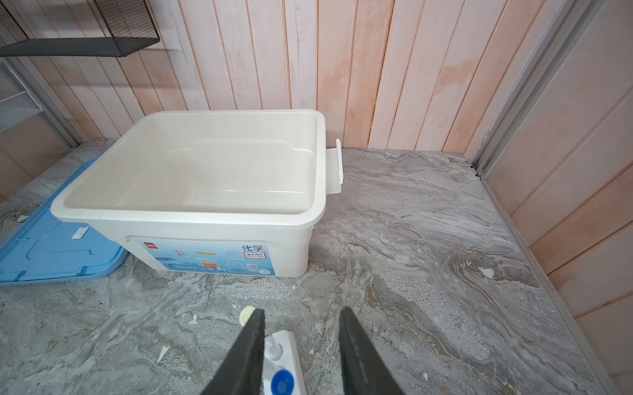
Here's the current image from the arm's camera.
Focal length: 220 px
The arm's lateral step to align the jaws with the blue cap located at (282, 375) is 11 millimetres to the left.
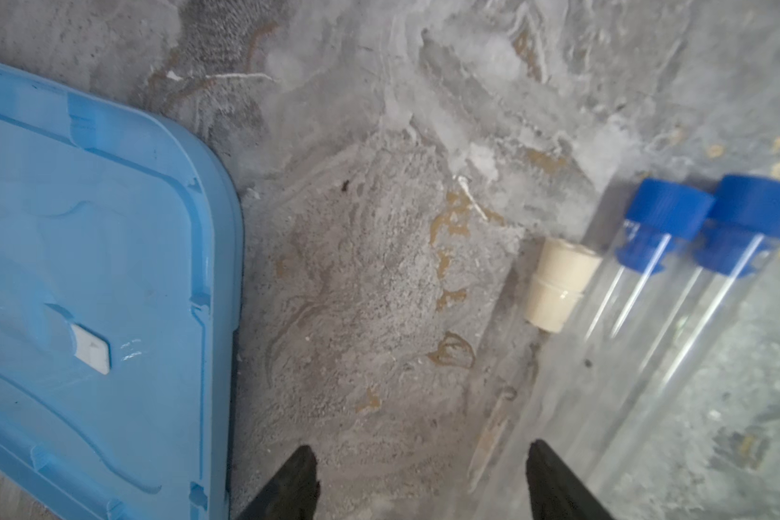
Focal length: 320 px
The arm's lateral step to align the jaws with the blue lid located at (762, 204) is 75 millimetres to the right.
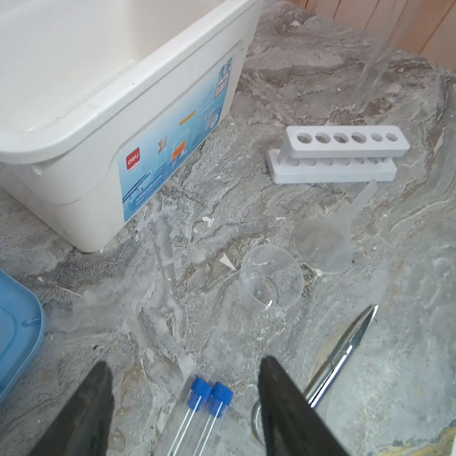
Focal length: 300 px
The arm's lateral step to align the jaws with the white bin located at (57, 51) is 151 millimetres to the left.
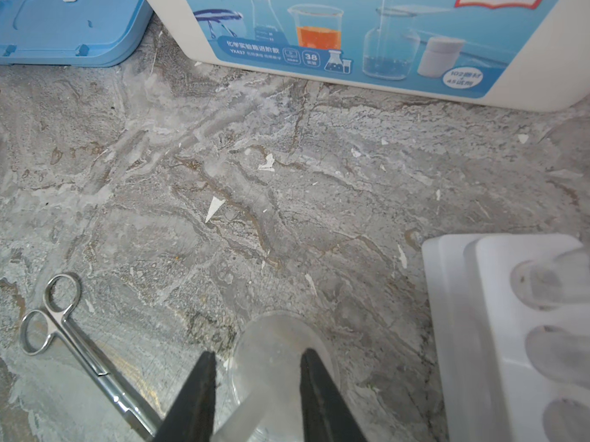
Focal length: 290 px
The arm's lateral step to align the jaws with the scissors is 72 millimetres to the left.
